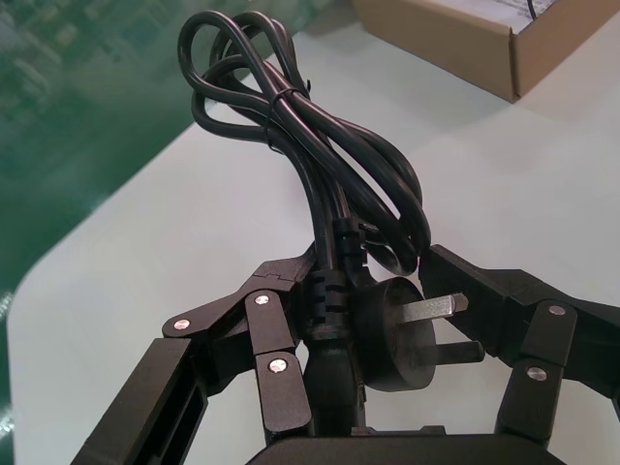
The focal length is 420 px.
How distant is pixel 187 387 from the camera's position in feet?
0.336

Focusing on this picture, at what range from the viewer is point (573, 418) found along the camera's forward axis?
177 millimetres

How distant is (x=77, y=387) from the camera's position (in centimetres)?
34.8

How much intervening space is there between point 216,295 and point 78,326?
0.501ft

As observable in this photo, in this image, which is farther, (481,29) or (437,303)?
(481,29)

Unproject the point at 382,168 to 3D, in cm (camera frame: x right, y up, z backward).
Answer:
(2.5, 2.2, -14.4)

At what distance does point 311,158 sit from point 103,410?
0.278 m

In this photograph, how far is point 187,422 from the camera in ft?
0.331

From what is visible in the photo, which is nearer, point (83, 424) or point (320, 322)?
point (320, 322)

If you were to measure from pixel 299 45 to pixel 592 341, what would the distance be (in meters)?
0.429

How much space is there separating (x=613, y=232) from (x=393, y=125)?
0.566ft

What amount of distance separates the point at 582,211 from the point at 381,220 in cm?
14.6

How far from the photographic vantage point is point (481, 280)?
128 millimetres

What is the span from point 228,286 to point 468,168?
19.3 centimetres

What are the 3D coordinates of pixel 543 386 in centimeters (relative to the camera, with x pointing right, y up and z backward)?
(4.7, -3.1, -8.1)

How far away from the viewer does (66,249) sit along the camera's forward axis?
47.0cm

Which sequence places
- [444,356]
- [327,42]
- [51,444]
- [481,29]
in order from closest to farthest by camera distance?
1. [444,356]
2. [481,29]
3. [51,444]
4. [327,42]

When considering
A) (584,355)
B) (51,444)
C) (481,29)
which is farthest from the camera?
(51,444)

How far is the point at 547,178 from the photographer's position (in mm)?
241

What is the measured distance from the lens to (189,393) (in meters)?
0.103

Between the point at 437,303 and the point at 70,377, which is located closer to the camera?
the point at 437,303

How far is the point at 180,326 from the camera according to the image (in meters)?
0.114

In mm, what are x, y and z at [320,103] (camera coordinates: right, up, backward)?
(10, 118, -387)
